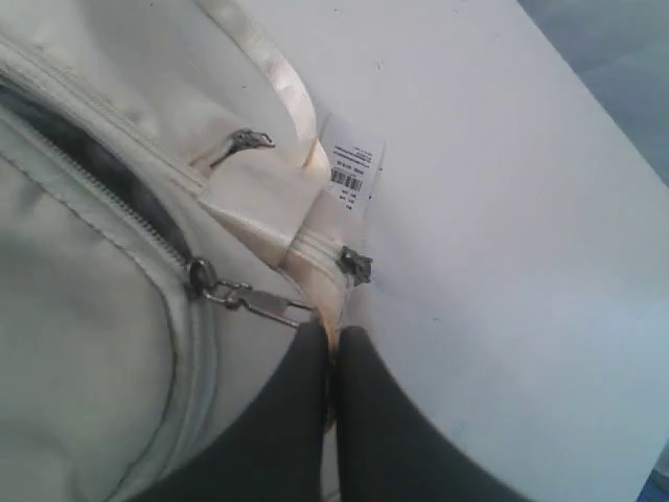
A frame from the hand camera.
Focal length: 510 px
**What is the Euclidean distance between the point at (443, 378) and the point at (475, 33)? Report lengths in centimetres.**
26.7 cm

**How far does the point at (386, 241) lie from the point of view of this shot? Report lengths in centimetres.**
37.4 cm

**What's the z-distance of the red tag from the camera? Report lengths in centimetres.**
no red tag in this image

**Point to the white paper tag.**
(350, 173)

